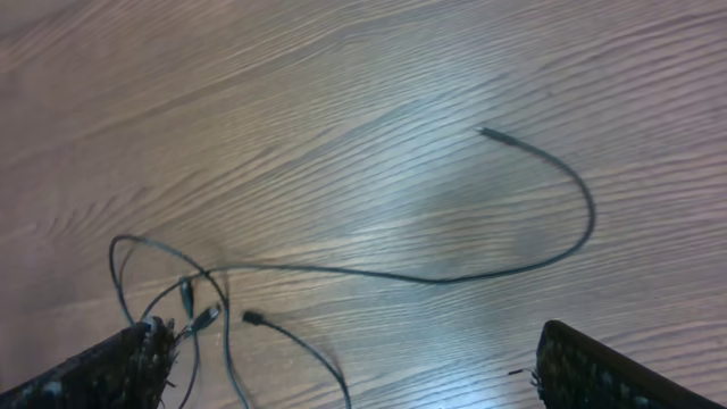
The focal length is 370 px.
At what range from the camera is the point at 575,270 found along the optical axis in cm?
37.1

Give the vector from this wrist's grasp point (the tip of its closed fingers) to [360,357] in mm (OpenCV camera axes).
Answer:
(1, 142, 326)

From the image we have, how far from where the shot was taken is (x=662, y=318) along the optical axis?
14.04 inches

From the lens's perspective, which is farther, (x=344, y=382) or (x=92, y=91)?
(x=92, y=91)

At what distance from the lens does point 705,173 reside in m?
0.344

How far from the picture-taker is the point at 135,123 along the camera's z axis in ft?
1.528

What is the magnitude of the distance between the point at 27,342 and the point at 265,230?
0.404 m

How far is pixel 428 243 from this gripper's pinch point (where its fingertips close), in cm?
31.3

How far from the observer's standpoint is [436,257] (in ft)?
1.305

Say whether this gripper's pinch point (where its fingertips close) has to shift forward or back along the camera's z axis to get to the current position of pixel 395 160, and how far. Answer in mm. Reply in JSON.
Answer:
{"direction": "forward", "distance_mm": 307}

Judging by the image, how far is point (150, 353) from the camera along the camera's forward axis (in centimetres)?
8.4

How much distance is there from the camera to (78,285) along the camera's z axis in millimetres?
496

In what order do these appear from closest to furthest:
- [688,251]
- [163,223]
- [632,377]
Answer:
[632,377]
[688,251]
[163,223]

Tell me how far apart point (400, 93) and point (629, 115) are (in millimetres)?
225

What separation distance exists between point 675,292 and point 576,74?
0.764 ft

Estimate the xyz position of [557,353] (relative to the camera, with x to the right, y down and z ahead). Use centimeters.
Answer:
(4.7, 3.6, 8.7)

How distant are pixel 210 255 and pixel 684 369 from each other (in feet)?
1.699

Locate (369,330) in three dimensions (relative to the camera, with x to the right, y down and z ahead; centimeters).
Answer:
(1.1, 14.4, 41.7)

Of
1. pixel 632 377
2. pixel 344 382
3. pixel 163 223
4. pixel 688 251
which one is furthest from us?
pixel 163 223

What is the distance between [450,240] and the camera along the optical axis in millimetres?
394

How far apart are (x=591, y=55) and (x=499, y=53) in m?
0.086

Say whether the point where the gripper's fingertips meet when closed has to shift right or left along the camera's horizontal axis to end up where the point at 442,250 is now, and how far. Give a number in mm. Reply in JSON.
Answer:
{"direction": "right", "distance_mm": 89}

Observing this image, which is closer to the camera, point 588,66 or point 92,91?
point 588,66

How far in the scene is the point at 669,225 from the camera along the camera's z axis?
1.153ft

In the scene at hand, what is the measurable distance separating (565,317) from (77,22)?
2.250ft

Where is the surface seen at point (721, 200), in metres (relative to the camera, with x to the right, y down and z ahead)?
(0.339, -0.002, 0.342)

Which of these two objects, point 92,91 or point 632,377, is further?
point 92,91
